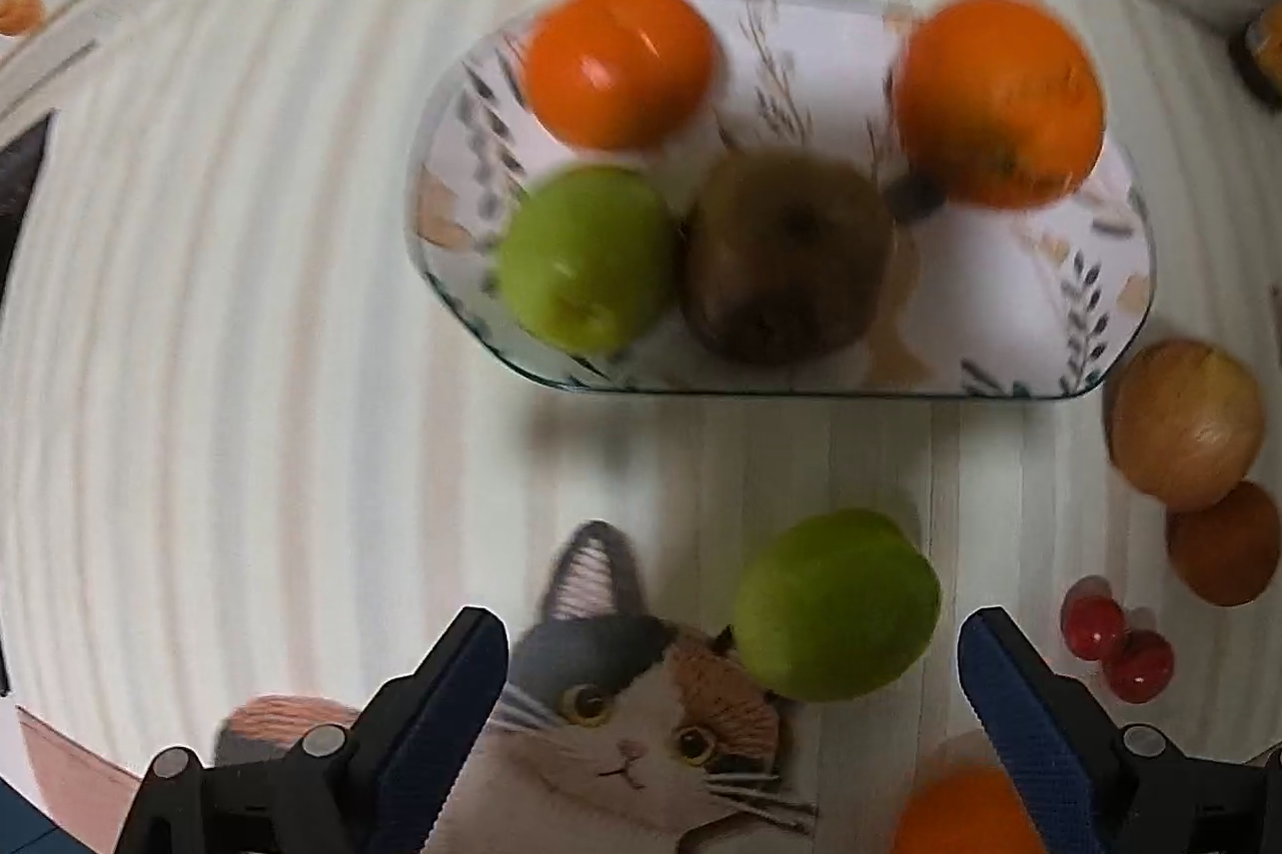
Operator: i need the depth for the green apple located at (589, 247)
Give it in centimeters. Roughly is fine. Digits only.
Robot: 14
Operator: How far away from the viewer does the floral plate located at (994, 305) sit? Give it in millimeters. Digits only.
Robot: 209
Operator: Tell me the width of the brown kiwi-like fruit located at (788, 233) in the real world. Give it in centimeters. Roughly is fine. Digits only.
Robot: 5
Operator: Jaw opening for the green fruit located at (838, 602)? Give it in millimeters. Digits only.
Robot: 57
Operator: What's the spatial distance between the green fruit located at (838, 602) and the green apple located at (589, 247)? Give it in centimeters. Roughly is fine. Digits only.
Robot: 11
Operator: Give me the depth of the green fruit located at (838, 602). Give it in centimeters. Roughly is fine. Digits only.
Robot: 15
